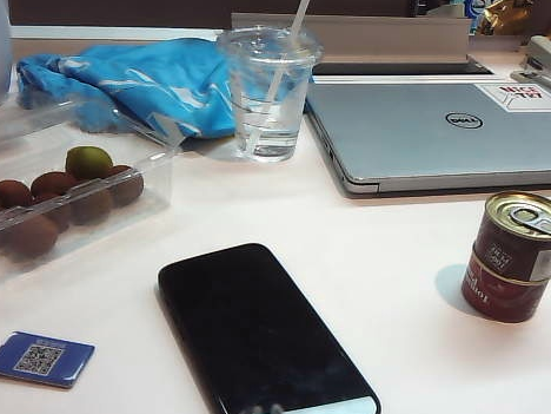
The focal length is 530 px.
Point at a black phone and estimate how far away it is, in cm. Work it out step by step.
Pixel: (264, 345)
Opposite edges: (204, 396), (317, 314)
Size in pixels = sqrt((317 - 204)^2 + (396 - 314)^2) = 140 px
Physical size ≈ 8.4 cm
Depth = focal length * physical size / size in pixels = 530 * 8.4 / 140 = 31.8 cm
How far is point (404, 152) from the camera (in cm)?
51.3
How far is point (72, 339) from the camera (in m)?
0.320
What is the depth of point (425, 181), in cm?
48.0
